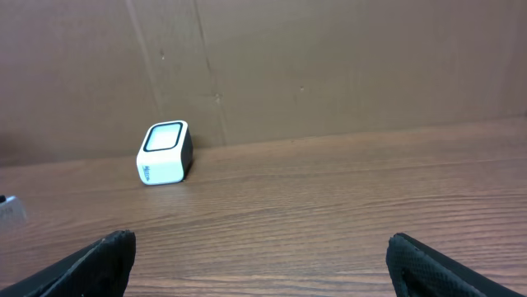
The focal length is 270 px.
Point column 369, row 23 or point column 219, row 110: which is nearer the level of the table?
point column 219, row 110
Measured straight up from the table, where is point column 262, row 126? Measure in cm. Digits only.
3.7
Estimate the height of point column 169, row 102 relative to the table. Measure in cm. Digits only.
12.3
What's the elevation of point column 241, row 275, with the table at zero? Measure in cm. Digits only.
0.0
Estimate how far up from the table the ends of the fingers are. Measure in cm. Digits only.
18.6
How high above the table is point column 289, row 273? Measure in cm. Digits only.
0.0
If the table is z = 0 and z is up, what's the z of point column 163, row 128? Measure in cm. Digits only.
8.7
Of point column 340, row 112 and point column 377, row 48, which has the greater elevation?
point column 377, row 48
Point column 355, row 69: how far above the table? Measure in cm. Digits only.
14.3
